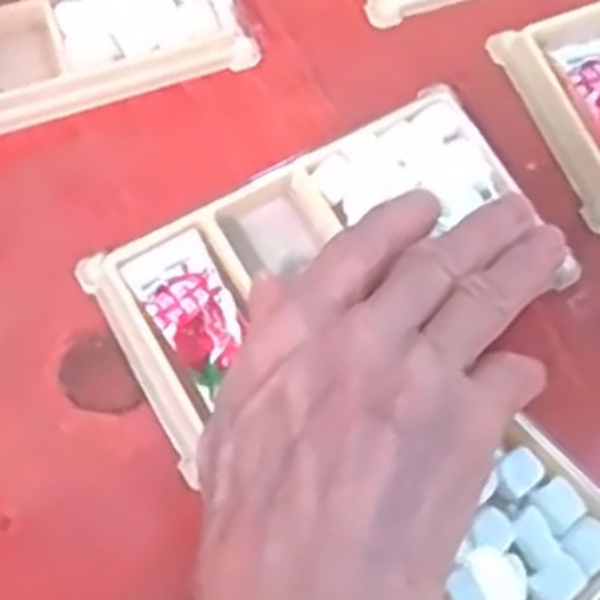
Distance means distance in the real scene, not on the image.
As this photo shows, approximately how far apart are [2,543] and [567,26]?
0.812 feet

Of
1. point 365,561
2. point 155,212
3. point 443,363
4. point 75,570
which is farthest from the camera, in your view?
point 155,212

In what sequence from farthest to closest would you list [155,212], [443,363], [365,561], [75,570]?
1. [155,212]
2. [75,570]
3. [443,363]
4. [365,561]

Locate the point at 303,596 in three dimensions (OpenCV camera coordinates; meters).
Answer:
(0.001, 0.065, 0.239)

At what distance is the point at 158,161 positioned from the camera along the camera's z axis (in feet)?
1.143

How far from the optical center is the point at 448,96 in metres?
0.353

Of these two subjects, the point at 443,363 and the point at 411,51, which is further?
the point at 411,51

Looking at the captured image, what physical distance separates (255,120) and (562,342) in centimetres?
12.3

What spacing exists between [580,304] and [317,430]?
0.394 feet

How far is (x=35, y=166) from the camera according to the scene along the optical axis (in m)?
0.347

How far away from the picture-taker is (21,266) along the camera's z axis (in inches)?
13.13

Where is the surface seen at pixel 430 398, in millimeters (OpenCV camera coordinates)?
(32, 24, 264)

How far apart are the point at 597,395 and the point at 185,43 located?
0.574 feet

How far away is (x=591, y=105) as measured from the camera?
35.3cm

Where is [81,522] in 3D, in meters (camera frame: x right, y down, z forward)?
(-0.062, 0.063, 0.306)

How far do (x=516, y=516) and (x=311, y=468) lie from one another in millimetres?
80

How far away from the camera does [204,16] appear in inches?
14.21

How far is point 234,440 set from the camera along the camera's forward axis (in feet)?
0.892

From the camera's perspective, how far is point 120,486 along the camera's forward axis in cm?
31.0

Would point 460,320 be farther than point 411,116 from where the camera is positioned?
No

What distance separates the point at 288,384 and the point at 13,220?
12.3 centimetres

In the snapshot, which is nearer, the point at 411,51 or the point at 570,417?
the point at 570,417

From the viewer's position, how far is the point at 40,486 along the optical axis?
12.19 inches
